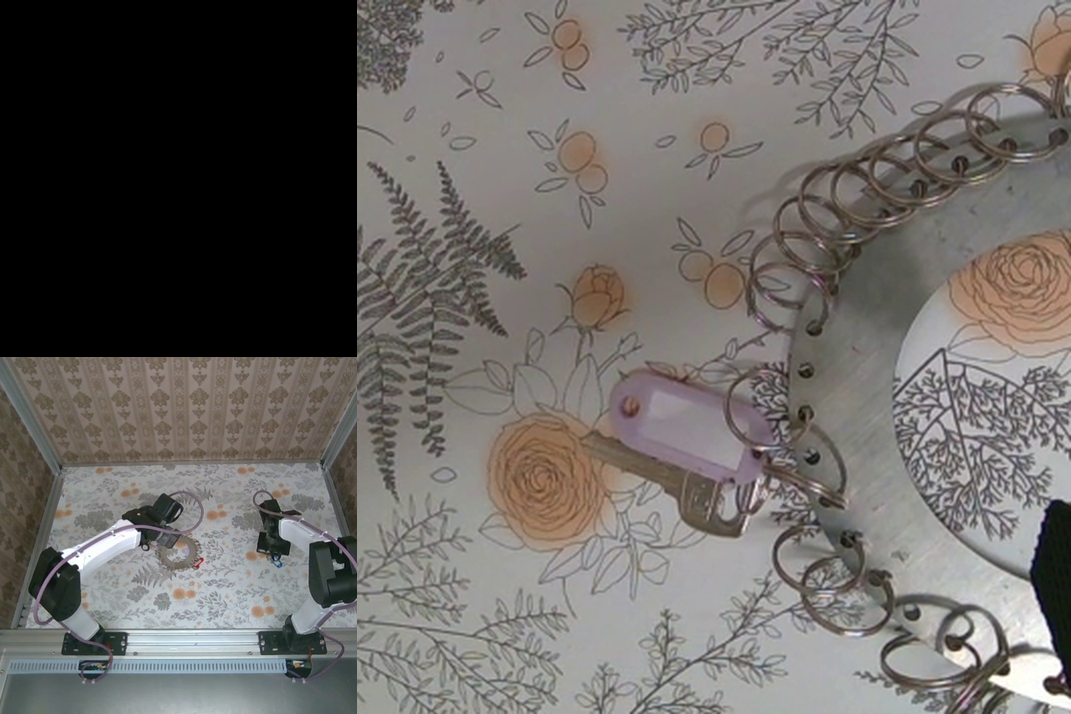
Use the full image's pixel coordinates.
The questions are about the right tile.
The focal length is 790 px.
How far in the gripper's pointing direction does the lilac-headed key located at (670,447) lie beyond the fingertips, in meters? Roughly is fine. It's 0.11 meters.
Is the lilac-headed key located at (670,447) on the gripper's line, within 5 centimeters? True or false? False
